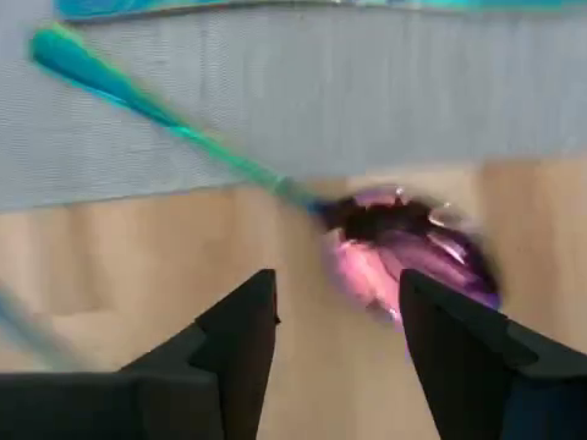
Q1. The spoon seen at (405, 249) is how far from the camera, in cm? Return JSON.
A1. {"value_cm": 14.7}

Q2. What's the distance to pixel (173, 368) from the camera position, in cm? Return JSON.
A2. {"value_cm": 5.8}

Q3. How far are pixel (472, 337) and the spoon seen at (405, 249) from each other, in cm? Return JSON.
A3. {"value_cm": 8.0}

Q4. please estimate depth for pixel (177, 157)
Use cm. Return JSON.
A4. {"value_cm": 16.1}

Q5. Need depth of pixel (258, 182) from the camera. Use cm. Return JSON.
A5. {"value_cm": 15.6}

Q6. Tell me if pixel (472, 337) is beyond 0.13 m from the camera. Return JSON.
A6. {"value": false}

